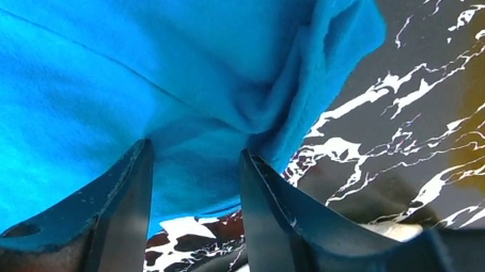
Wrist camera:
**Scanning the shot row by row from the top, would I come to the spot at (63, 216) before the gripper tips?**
No.

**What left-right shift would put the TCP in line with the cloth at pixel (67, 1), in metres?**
0.035 m left.

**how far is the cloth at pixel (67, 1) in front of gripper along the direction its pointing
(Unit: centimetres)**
Approximately 1.5 cm.

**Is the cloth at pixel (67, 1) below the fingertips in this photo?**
No.

